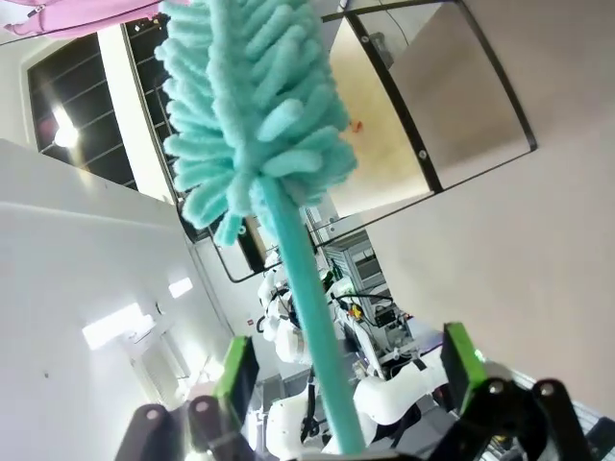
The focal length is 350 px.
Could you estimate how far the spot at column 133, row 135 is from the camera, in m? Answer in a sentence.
The estimated depth of the spot at column 133, row 135 from the camera is 4.789 m.

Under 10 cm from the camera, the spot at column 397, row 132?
No.

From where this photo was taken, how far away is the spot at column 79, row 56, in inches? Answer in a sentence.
The spot at column 79, row 56 lies at roughly 167.5 in from the camera.

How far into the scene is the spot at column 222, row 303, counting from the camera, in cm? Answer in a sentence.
The spot at column 222, row 303 lies at roughly 561.6 cm from the camera.

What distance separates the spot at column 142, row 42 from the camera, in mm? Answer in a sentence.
From the viewpoint of this photo, the spot at column 142, row 42 is 4641 mm away.

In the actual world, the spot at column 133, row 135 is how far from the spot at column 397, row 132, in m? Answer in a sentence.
A string stretched from the spot at column 133, row 135 to the spot at column 397, row 132 would measure 5.409 m.

